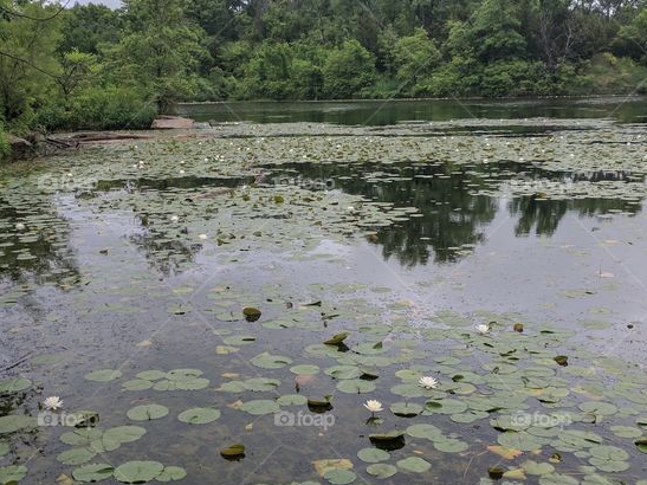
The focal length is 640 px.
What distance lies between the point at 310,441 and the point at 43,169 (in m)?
14.3

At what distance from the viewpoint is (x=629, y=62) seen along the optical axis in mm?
59402

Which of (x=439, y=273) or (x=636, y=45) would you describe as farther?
(x=636, y=45)

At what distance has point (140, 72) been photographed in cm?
3225

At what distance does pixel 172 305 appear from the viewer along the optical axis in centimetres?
561

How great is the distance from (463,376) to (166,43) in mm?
31234

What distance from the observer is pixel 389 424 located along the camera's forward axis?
361cm

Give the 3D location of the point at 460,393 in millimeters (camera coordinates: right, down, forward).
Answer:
(833, 924, 3949)

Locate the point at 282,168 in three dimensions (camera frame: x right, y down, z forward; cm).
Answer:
(-97, -169, 1459)

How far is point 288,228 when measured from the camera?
8469 millimetres

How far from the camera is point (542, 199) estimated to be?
411 inches

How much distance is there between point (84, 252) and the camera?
24.8 feet

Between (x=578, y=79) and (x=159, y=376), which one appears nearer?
(x=159, y=376)

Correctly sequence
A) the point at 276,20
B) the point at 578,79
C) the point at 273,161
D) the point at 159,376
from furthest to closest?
the point at 276,20
the point at 578,79
the point at 273,161
the point at 159,376

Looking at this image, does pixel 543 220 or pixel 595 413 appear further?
pixel 543 220

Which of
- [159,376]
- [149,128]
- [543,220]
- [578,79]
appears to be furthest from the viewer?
[578,79]

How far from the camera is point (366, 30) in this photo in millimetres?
71528

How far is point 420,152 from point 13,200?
10.3m

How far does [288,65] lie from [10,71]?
48.1 m

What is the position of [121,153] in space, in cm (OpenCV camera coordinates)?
(-612, -270, 1893)

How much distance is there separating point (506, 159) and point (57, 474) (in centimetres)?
1406

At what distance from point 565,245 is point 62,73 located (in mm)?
20569

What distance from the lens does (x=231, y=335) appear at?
496 cm
